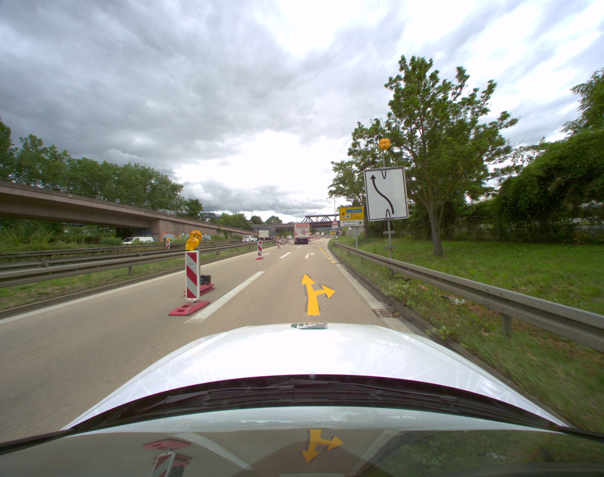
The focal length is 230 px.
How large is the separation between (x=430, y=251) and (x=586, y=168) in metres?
6.42

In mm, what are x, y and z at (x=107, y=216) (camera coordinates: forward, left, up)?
(34538, 30315, 3146)

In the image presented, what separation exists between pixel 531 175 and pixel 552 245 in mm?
2924

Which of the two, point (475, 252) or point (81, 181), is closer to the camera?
point (475, 252)

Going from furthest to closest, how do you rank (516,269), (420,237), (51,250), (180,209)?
(180,209), (420,237), (51,250), (516,269)

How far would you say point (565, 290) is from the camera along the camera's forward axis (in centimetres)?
464

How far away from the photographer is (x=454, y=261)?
8791 mm

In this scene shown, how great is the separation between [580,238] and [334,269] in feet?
33.0

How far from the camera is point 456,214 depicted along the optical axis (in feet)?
55.5

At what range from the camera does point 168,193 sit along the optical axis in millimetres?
63243

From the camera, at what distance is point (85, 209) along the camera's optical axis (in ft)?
101

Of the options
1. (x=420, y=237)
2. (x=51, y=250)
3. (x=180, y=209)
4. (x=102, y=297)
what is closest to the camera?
(x=102, y=297)

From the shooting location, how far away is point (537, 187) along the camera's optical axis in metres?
10.1

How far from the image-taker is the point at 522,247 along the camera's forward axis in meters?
9.98

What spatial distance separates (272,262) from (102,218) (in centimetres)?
3499

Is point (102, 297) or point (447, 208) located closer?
point (102, 297)

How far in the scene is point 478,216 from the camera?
48.1 ft

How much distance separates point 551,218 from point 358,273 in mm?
9460

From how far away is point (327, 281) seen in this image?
7780 millimetres

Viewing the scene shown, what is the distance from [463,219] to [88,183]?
66660 millimetres

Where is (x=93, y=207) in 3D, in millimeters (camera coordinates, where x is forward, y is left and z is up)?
(30708, 28887, 3958)

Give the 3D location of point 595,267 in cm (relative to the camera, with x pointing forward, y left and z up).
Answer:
(533, -681, -70)

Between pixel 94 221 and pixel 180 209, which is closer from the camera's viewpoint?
pixel 94 221
